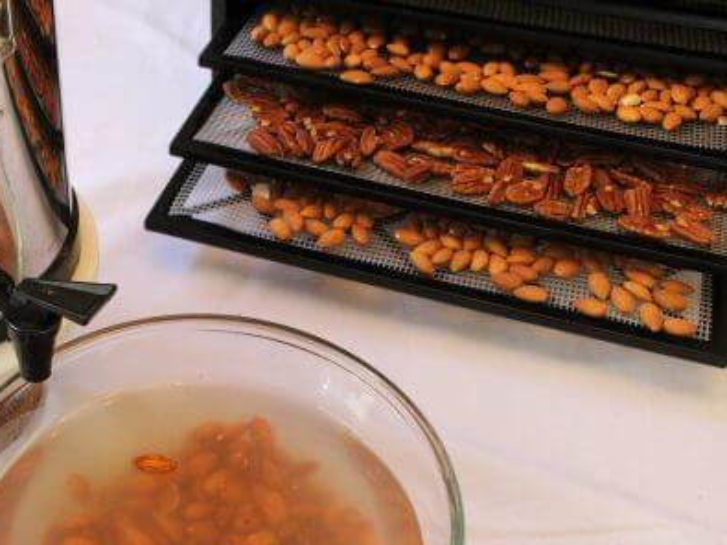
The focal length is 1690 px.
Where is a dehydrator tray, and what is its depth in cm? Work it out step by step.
Pixel: (396, 271)
Edges: (159, 205), (722, 343)
Apparent span = √((722 − 159)² + (343 − 205)²) = 580 px
Real span ≈ 38.6 cm
Distance = focal length × real span ÷ apparent span = 1690 × 38.6 ÷ 580 = 112.5 cm
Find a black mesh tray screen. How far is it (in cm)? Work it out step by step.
Pixel: (391, 256)
Edges: (177, 201), (711, 319)
Apparent span = √((711 − 177)² + (319 − 201)²) = 547 px
Real span ≈ 37.6 cm
Distance = focal length × real span ÷ apparent span = 1690 × 37.6 ÷ 547 = 116.2 cm
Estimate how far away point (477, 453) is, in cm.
103.9
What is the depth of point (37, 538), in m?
0.917
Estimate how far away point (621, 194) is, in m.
1.075
